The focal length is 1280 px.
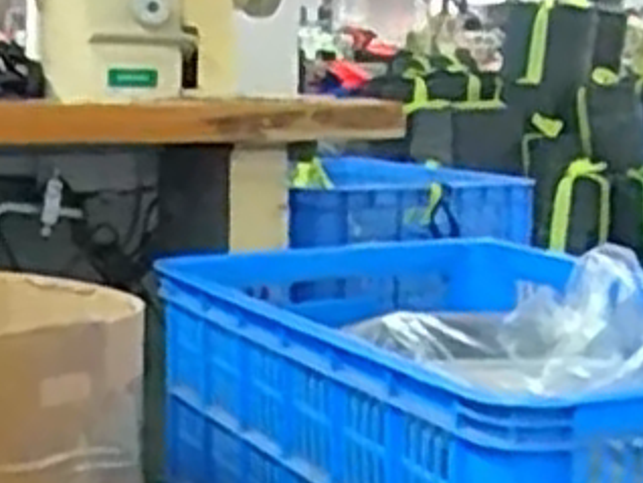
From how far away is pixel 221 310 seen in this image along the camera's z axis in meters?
1.10

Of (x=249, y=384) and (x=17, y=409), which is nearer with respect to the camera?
(x=17, y=409)

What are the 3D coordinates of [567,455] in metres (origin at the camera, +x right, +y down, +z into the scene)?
(0.146, 0.127, 0.776)

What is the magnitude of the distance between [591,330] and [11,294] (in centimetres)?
48.3

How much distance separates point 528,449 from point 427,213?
111.0 cm

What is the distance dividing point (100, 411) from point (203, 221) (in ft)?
2.49

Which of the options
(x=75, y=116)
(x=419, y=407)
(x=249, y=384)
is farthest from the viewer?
(x=75, y=116)

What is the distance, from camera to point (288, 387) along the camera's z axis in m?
1.02

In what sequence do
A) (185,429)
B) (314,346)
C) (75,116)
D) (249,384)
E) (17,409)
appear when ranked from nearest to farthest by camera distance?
(17,409), (314,346), (249,384), (185,429), (75,116)

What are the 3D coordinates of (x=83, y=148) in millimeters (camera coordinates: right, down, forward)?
(-247, -96, 1318)

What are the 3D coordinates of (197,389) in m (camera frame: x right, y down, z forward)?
(-0.115, 0.136, 1.186)

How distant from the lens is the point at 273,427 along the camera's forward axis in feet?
3.43

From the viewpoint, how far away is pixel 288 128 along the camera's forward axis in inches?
52.20

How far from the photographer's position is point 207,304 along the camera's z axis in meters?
1.12

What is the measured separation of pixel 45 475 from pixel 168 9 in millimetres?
748

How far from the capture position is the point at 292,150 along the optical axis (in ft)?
4.46

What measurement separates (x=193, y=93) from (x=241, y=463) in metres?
0.47

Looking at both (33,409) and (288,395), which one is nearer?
(33,409)

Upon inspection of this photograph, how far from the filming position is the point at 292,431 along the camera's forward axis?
102.1cm

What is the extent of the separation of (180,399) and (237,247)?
0.623 ft

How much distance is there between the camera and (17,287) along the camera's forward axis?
108.1 centimetres

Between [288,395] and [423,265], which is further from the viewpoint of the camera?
[423,265]

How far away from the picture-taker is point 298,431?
3.328 ft
